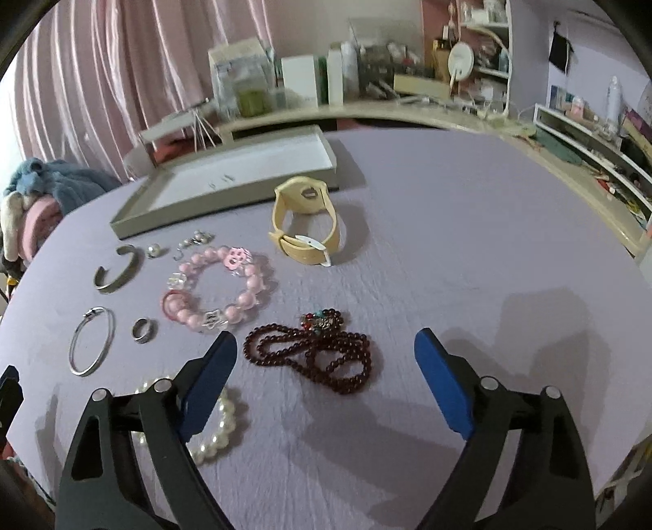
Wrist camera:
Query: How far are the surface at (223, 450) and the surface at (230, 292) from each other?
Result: 10.9 cm.
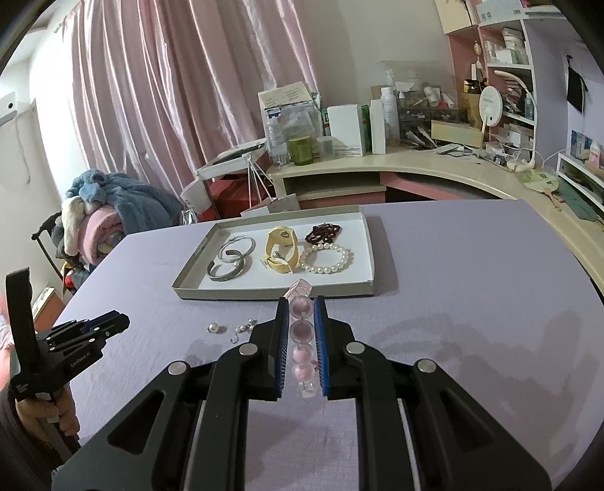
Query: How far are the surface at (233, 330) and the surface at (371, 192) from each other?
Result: 65.7 cm.
